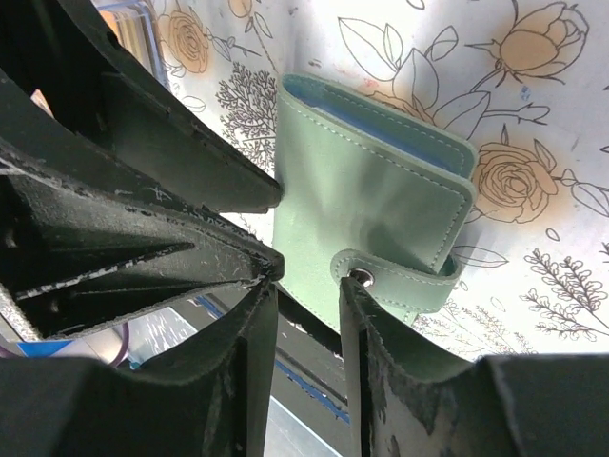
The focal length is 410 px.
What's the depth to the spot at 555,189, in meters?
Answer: 0.114m.
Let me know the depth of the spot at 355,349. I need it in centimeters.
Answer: 9.7cm.
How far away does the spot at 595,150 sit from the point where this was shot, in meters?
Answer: 0.102m.
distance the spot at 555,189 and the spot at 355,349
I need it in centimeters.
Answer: 7.2cm.
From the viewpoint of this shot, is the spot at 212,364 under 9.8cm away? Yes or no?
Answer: Yes.
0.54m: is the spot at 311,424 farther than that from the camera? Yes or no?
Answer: No.
